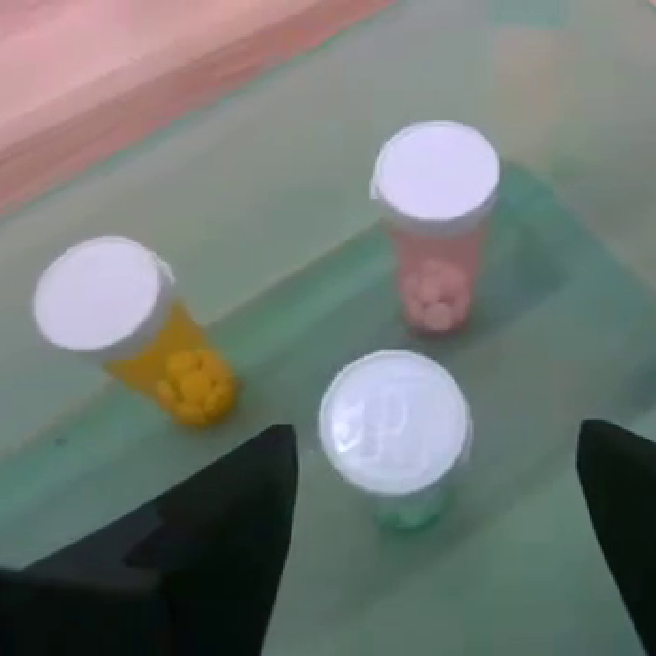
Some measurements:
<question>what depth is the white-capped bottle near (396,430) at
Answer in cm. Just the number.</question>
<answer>11.2</answer>
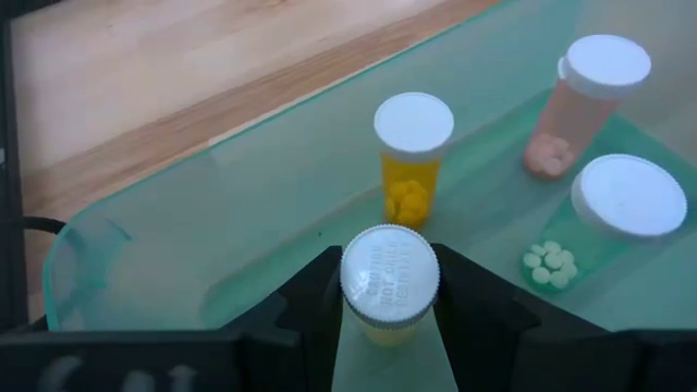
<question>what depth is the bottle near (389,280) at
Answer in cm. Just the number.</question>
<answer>9.7</answer>
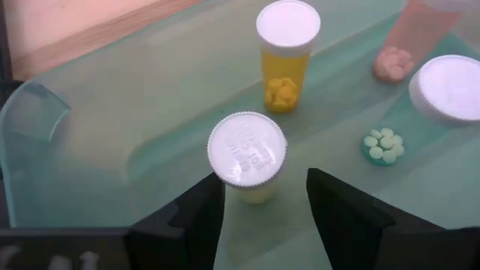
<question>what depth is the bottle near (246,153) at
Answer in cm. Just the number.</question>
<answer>8.8</answer>
